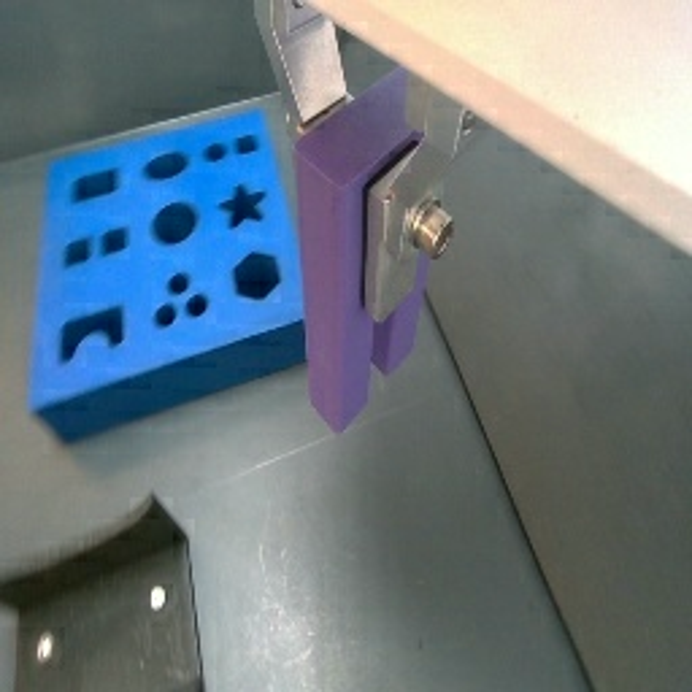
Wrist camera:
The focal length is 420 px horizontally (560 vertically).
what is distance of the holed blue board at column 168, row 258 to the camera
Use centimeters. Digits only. 38.0
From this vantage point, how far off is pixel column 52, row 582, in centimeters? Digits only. 28.3
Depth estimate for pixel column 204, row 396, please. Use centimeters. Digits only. 37.7
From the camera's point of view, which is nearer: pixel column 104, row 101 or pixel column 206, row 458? pixel column 206, row 458
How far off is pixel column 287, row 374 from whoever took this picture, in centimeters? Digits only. 38.7
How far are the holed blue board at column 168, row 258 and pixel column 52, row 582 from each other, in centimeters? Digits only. 20.9
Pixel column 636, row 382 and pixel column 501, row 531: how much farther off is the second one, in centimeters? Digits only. 5.0
